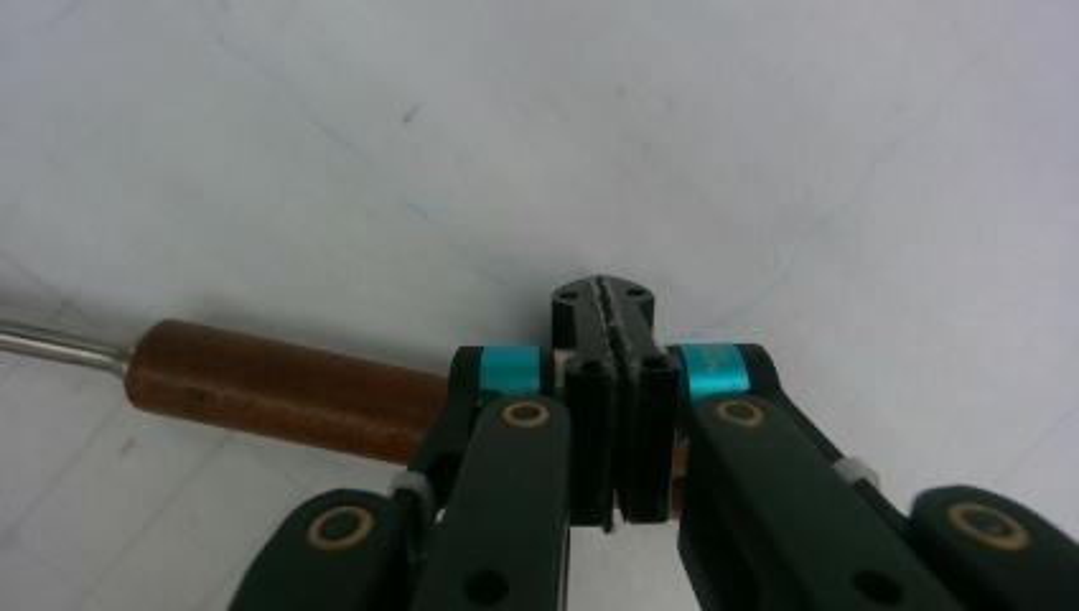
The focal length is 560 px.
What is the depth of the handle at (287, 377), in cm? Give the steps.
True span ≈ 1.7 cm
Endpoints: (275, 436), (294, 344)
Span in the image = √((294 − 275)² + (436 − 344)²) = 94 px
Depth = focal length × true span ÷ span in the image = 560 × 1.7 ÷ 94 = 10.1 cm
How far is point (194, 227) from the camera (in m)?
0.106
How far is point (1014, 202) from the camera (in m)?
0.116
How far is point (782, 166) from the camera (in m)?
0.111
